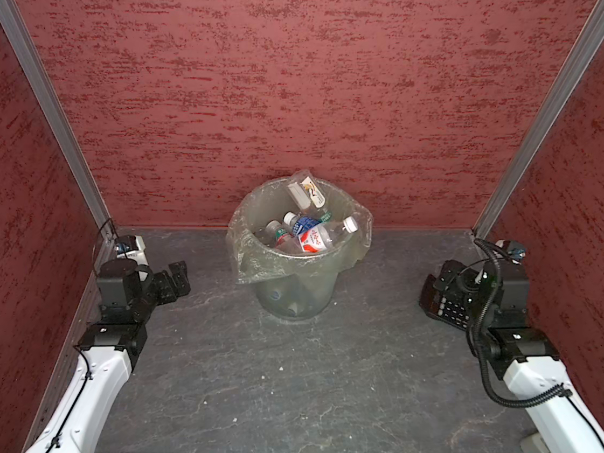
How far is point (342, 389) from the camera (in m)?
0.917
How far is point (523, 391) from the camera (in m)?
0.522
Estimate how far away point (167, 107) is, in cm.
95.7
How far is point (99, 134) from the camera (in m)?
1.024
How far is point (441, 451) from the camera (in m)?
0.829
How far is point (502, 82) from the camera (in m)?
0.901
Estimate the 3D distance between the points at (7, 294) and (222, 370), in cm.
49.2
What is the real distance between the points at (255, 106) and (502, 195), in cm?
76.9
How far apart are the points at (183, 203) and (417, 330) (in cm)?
77.1
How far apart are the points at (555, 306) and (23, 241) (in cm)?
125.2
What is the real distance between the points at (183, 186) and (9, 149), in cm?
43.1
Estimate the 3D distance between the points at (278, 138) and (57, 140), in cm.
56.5
